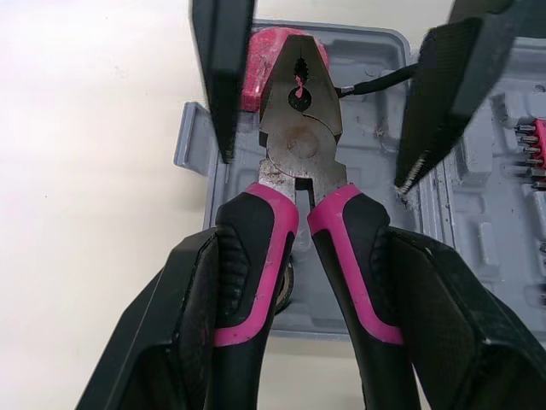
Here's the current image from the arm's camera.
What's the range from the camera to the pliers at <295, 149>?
10.9 cm.

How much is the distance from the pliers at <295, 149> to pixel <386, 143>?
11.3 cm.

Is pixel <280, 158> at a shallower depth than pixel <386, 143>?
Yep.

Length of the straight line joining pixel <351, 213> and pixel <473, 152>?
15.0 cm.

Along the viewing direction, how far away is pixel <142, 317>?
6.2 cm.

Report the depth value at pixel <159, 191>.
19.9 cm.

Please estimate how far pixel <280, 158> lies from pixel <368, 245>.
4.1 cm.

